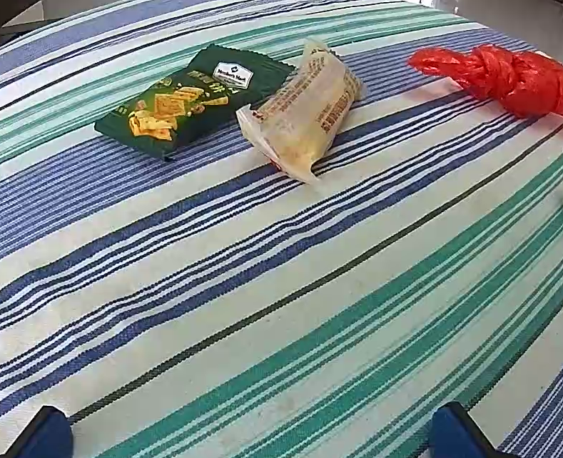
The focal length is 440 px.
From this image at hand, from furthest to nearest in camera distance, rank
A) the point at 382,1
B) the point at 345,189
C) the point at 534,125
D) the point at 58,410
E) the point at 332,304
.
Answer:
1. the point at 382,1
2. the point at 534,125
3. the point at 345,189
4. the point at 332,304
5. the point at 58,410

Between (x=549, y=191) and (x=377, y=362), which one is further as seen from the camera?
(x=549, y=191)

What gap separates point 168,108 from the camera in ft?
0.599

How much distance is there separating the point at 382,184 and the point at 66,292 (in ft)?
0.418

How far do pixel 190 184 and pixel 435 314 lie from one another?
0.339 feet

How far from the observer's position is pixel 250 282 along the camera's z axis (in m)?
0.140

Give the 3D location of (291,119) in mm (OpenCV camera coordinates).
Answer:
(4, -42, 165)

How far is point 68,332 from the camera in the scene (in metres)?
0.122

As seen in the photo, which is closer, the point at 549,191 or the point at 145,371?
the point at 145,371

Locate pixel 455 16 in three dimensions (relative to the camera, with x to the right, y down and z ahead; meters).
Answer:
(0.172, -0.214, 0.375)

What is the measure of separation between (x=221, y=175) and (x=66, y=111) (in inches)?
4.19

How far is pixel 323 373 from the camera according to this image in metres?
0.119

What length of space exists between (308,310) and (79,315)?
0.072 meters

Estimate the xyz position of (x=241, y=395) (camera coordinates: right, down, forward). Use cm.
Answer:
(-1.1, 4.5, 11.3)

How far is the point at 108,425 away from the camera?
103 mm

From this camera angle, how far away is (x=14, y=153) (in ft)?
0.610

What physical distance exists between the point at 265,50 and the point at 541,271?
0.675ft

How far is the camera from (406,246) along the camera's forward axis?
15.5cm

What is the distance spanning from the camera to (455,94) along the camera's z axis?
0.806 feet

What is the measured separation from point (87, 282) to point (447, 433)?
0.119 metres

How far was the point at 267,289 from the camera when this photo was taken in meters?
0.138

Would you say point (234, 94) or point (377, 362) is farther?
point (234, 94)

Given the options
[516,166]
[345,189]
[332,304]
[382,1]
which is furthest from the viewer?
[382,1]
